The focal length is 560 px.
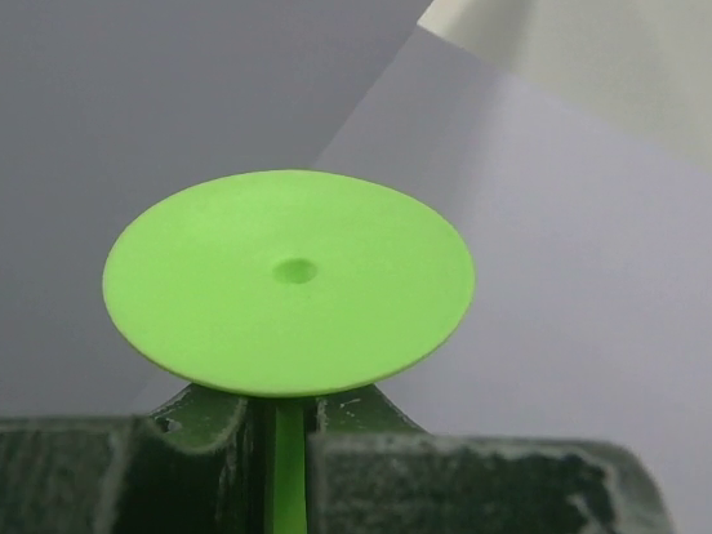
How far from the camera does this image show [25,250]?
0.542 meters

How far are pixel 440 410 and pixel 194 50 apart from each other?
0.473 metres

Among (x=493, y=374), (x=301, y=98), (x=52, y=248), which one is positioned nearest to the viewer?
(x=52, y=248)

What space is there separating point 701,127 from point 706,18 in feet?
0.524

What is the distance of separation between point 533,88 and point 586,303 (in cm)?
28.1

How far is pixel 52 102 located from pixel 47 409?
0.418m

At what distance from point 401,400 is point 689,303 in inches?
12.78

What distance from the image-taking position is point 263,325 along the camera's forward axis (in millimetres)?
99

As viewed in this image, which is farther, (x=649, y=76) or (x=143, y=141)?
(x=649, y=76)

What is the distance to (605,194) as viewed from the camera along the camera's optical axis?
2.148 feet

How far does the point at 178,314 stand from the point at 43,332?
0.620 m

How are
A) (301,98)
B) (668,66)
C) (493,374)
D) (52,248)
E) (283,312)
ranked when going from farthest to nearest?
1. (668,66)
2. (301,98)
3. (493,374)
4. (52,248)
5. (283,312)

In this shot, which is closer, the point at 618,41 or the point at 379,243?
the point at 379,243

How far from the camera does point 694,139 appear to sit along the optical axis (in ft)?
2.408

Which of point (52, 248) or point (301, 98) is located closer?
point (52, 248)

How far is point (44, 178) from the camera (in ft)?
1.679

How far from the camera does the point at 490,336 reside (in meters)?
0.650

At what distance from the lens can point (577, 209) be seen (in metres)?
0.661

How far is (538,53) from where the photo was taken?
2.733ft

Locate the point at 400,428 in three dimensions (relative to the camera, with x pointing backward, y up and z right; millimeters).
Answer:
(-77, -22, 6)

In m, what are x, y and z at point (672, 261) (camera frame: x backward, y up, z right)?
(-0.616, 0.006, 0.339)

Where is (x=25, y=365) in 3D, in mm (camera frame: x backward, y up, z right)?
(-629, -116, -389)

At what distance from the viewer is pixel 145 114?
21.73 inches
